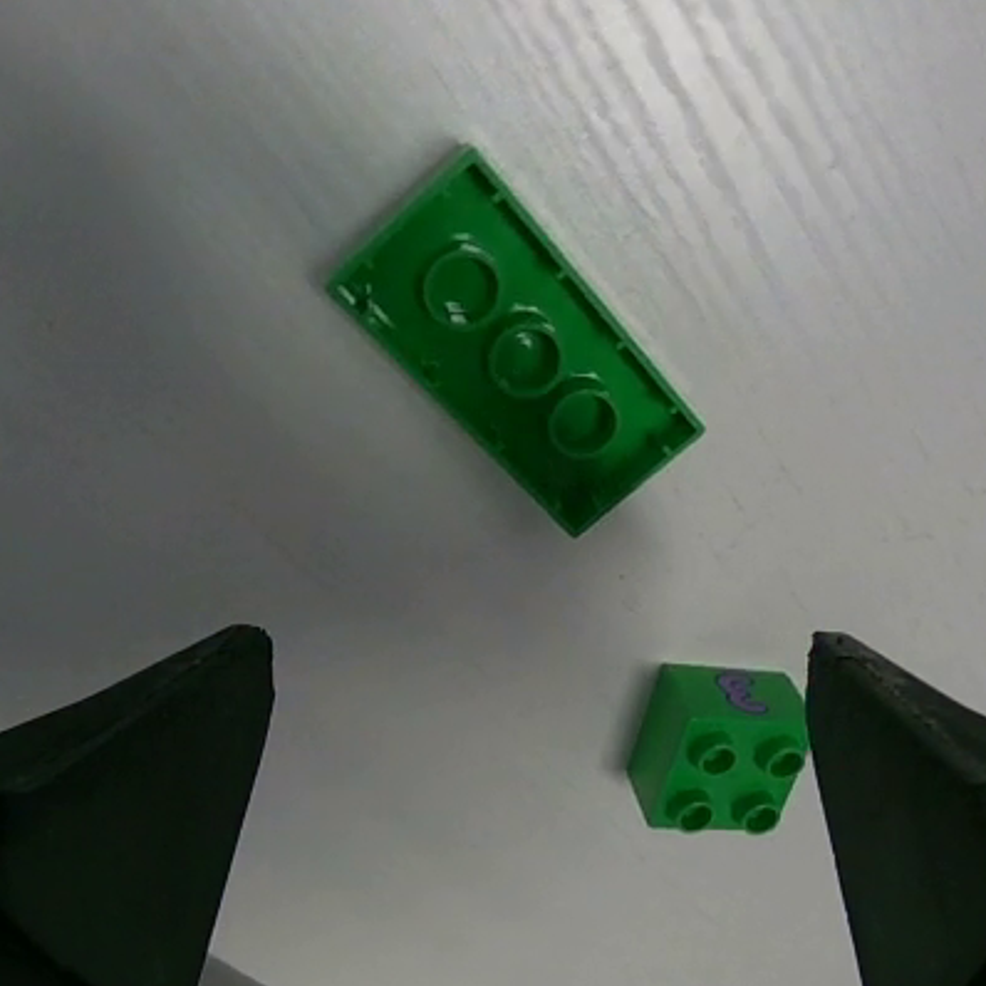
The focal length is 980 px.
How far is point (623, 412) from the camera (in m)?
0.175
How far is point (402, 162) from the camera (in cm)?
15.5
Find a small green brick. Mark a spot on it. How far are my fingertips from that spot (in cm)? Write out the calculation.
Where the fingertips would meet: pixel (533, 651), depth ≈ 14.9 cm
Small green brick: pixel (722, 741), depth ≈ 20.2 cm
Ahead = object depth - fingertip depth = 20.2 - 14.9 = 5.3 cm
Right of the fingertips ≈ 3.7 cm
Down from the fingertips ≈ 2.5 cm
Distance = √(ahead² + right² + down²) = √(5.3² + 3.7² + 2.5²) = 6.9 cm
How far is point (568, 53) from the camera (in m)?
0.152
